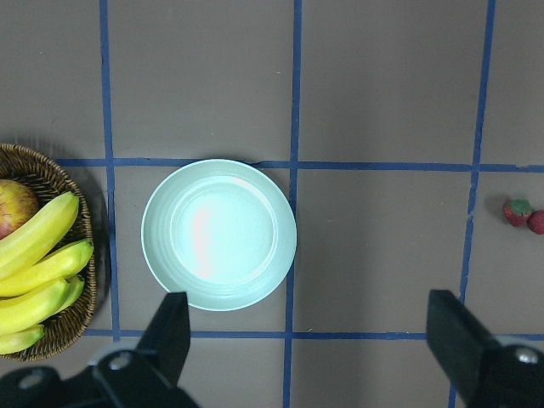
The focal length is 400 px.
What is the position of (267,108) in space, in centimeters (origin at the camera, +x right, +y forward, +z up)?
(-1.5, 50.5, 12.0)

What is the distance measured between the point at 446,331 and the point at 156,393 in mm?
91

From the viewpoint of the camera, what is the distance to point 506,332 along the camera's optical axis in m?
0.555

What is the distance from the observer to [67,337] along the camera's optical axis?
513 millimetres

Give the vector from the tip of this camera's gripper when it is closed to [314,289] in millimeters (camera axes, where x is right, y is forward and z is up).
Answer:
(38, 382, -79)

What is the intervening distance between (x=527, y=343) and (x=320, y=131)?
0.419m

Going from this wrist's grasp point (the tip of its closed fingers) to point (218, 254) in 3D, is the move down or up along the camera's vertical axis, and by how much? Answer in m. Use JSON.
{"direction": "down", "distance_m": 0.030}

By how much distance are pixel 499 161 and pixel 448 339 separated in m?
0.469

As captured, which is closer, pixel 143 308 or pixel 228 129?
pixel 228 129

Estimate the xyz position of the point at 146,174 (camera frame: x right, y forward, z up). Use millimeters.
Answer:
(-171, 515, 36)

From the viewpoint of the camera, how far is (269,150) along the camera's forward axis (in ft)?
1.682

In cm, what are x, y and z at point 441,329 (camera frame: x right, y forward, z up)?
(5.4, 13.1, -4.2)

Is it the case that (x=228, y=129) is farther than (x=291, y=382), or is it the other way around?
(x=291, y=382)

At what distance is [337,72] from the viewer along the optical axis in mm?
500

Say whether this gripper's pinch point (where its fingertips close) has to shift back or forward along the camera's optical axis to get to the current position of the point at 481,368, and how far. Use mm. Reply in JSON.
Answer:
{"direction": "back", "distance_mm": 53}

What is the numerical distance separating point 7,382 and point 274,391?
0.524 meters

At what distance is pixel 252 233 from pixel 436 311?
15.59 inches

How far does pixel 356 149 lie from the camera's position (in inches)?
20.24

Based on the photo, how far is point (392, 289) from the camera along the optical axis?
21.35 inches

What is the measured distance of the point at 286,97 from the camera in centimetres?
50.3

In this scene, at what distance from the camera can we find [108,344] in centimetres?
55.0

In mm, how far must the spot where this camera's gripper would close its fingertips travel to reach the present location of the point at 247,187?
358

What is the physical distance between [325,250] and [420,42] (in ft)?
0.954

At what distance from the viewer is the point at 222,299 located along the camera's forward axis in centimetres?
52.4
